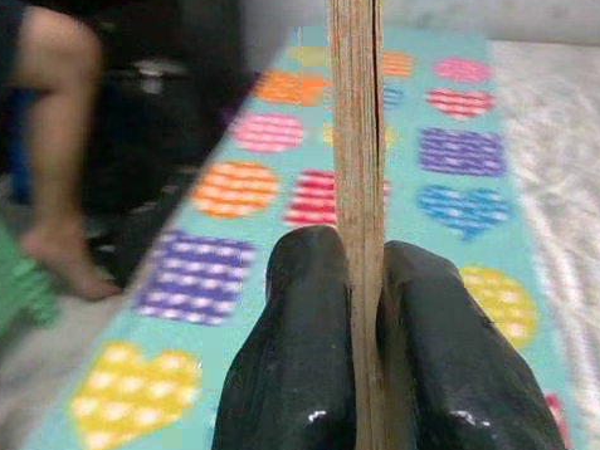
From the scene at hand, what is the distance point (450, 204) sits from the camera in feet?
2.338

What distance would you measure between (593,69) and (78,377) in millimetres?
1158

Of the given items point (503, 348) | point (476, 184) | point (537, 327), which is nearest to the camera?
point (503, 348)

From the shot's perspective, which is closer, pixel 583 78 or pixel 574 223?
pixel 574 223

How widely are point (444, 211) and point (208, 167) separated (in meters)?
0.362

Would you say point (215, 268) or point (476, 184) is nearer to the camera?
point (215, 268)

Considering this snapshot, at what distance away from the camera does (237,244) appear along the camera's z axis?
0.658m

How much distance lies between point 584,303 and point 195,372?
0.430 meters

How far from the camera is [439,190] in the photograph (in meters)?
0.741

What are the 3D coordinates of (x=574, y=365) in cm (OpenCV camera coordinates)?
(27.4, 14.0, 49.1)

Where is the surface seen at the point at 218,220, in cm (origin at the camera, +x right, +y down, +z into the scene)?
(-10.9, -0.6, 69.7)

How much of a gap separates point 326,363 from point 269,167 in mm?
740

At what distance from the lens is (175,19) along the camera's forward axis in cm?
103.5

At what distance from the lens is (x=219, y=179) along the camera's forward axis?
0.772 m

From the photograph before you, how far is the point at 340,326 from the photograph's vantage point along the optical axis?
0.070m

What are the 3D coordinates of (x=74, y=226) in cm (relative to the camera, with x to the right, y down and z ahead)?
(-44.8, 0.4, 104.5)

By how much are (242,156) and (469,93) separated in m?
0.489

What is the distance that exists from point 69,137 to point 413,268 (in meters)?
0.986

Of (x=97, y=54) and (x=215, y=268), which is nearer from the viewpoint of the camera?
(x=215, y=268)

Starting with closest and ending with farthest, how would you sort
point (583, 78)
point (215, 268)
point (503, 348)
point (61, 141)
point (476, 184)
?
point (503, 348) → point (215, 268) → point (476, 184) → point (61, 141) → point (583, 78)

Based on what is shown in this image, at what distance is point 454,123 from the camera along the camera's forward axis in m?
0.899

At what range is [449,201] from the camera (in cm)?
71.8

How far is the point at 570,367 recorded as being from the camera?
48.8 centimetres
